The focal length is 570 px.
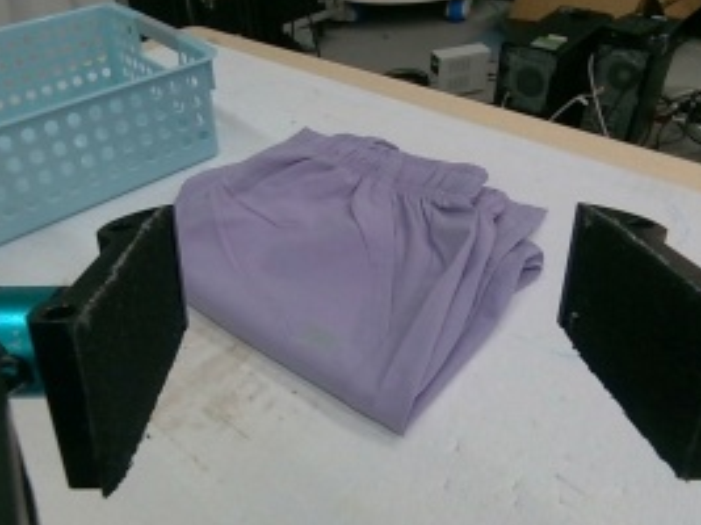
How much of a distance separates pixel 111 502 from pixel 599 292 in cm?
22.3

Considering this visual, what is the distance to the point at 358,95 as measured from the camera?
0.556m

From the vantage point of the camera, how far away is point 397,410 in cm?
25.9

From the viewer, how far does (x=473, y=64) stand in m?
1.984

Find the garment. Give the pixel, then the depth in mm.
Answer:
[361,274], 337 mm

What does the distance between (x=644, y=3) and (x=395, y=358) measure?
7.641 feet

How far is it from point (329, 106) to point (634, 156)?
0.264m

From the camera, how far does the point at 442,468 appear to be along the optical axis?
0.250m

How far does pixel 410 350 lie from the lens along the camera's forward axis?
11.10 inches

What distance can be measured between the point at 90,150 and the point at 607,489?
37.2 centimetres

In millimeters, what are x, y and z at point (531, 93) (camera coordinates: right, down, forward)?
(501, -470, 1610)

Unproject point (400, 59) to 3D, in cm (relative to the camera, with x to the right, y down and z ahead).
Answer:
(20.1, -82.7, 234.4)

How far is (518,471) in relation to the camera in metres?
0.248

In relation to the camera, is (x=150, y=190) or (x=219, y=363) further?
(x=150, y=190)

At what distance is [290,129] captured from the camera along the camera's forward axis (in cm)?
50.4

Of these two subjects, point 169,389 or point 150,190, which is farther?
point 150,190

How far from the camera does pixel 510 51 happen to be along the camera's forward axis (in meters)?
1.585
